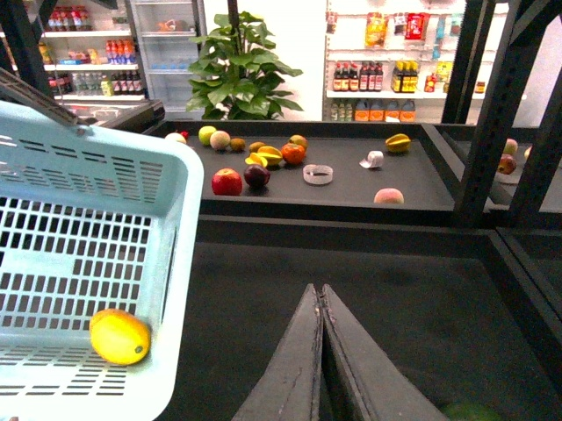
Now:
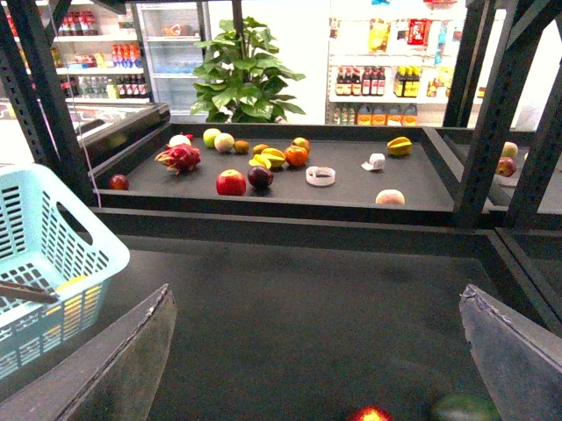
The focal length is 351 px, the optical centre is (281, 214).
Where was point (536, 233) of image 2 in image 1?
[539, 233]
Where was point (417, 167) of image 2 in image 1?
[416, 165]
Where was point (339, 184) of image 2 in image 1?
[337, 183]
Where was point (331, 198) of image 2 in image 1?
[329, 197]
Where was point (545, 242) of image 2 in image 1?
[548, 242]
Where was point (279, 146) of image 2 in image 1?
[276, 144]
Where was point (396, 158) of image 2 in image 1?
[395, 155]
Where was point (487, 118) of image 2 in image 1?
[489, 116]
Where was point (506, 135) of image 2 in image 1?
[507, 133]
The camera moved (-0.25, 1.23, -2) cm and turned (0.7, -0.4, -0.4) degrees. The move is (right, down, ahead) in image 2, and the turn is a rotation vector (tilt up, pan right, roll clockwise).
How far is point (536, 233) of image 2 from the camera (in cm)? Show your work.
Match in image 1: (539, 233)
Lens distortion: small
Without the rotation = (539, 233) rotated by (-0.7, 0.4, 0.4) degrees = (543, 239)
Disparity in x = 543 - 536 = 7 px, too small to triangulate
Depth ≈ 79.1 cm
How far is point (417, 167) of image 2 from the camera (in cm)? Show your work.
Match in image 1: (416, 165)
Lens distortion: small
Without the rotation = (416, 165) rotated by (-0.7, 0.4, 0.4) degrees = (419, 170)
Disparity in y = 170 - 167 = 3 px, too small to triangulate
Depth ≈ 122.9 cm
